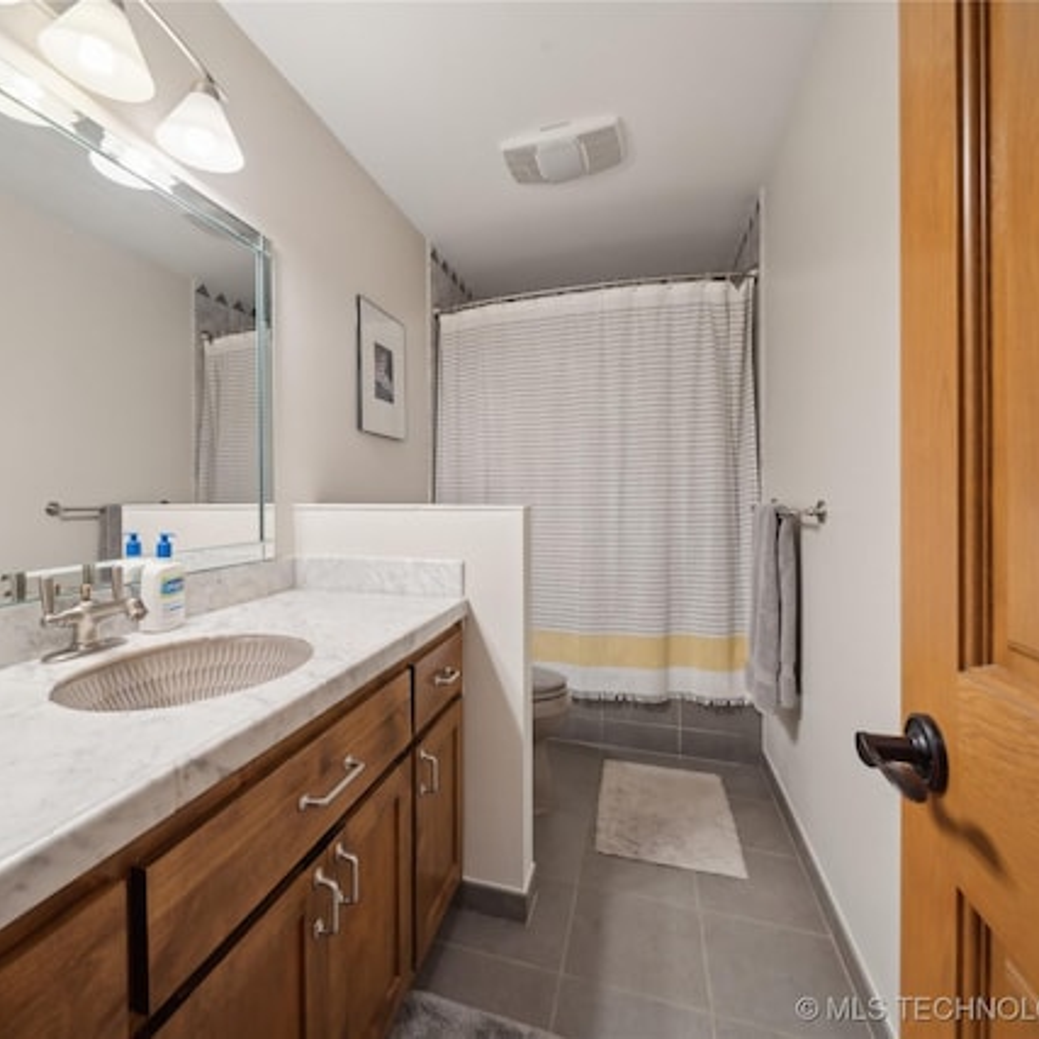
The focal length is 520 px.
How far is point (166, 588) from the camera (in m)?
1.017
